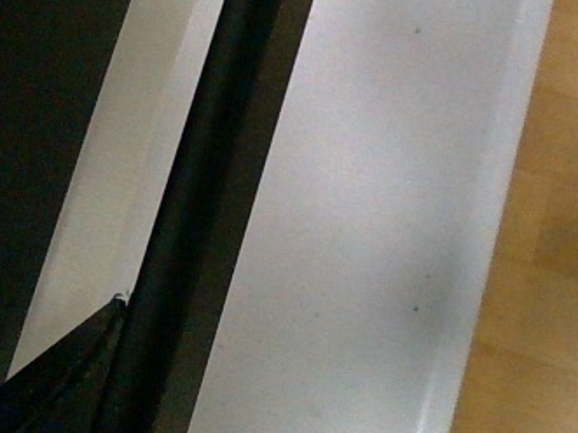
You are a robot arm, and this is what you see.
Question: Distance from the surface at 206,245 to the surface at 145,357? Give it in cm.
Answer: 1.6cm.

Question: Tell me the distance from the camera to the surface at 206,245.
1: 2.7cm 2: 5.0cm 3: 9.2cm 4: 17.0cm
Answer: 3

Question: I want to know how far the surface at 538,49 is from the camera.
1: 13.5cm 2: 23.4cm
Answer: 2

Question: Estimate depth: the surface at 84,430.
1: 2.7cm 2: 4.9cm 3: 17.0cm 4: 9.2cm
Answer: 4

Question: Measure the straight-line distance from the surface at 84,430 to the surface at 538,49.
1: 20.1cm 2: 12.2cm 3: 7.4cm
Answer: 1

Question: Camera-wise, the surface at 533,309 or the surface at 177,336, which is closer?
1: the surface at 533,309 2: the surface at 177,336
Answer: 2

